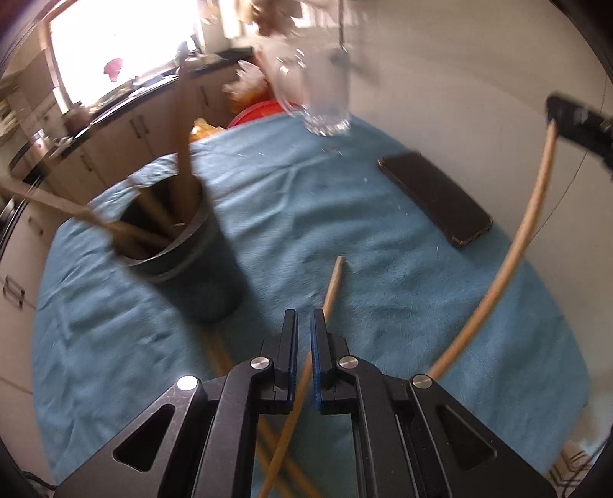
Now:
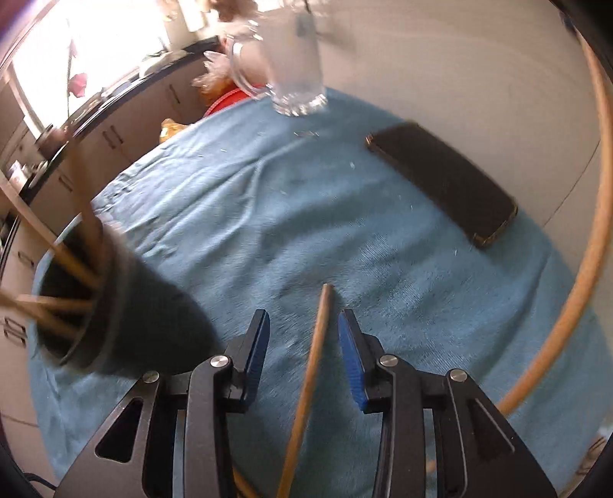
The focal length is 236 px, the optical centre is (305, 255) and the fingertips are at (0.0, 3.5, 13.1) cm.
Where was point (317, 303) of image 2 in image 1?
[332, 269]
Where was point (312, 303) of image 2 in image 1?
[329, 268]
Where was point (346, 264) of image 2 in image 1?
[355, 246]
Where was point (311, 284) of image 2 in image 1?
[328, 256]
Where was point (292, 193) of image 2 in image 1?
[318, 193]
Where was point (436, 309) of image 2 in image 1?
[419, 284]
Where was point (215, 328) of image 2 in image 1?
[252, 280]
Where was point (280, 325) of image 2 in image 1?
[304, 281]
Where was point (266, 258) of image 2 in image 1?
[295, 236]
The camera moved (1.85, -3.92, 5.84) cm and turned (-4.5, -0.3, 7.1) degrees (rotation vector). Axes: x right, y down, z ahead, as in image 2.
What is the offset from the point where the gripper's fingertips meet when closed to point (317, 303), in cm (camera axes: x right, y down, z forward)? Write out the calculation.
In image 1: (332, 269)
Lens distortion: small
With the camera's turn undone = (332, 269) rotated by (4.5, 0.3, -7.1) degrees = (334, 247)
Disparity in y = 247 - 303 = -56 px
Pixels from centre = 247 - 255 = -8 px
Depth = (focal length * move down - pixels from centre * move ahead) / disparity = (236 * (-3.92) - (-8) * 5.84) / (-56) = (-925.12 - (-46.72)) / (-56) = -878.4 / (-56) = 15.7 cm
Right of the camera = (x - centre x) * depth / focal length = (317 - 305) * 15.7 / 236 = 0.8 cm
Down from the camera = (y - centre y) * depth / focal length = (303 - 255) * 15.7 / 236 = 3.2 cm
Offset = (right, down, depth) - fingertips = (0.8, 3.2, 15.7) - (0.0, 3.5, 13.1) = (0.8, -0.3, 2.6) cm
Between the fingers? no
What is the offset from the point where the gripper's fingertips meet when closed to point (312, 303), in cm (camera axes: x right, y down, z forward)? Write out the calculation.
In image 1: (329, 268)
Lens distortion: small
With the camera's turn undone = (329, 268) rotated by (4.5, 0.3, -7.1) degrees = (331, 246)
Disparity in y = 246 - 303 = -57 px
Pixels from centre = 246 - 255 = -9 px
Depth = (focal length * move down - pixels from centre * move ahead) / disparity = (236 * (-3.92) - (-9) * 5.84) / (-57) = (-925.12 - (-52.56)) / (-57) = -872.56 / (-57) = 15.3 cm
Right of the camera = (x - centre x) * depth / focal length = (312 - 305) * 15.3 / 236 = 0.5 cm
Down from the camera = (y - centre y) * depth / focal length = (303 - 255) * 15.3 / 236 = 3.1 cm
Offset = (right, down, depth) - fingertips = (0.5, 3.1, 15.3) - (0.0, 3.5, 13.1) = (0.5, -0.4, 2.2) cm
Between the fingers? no
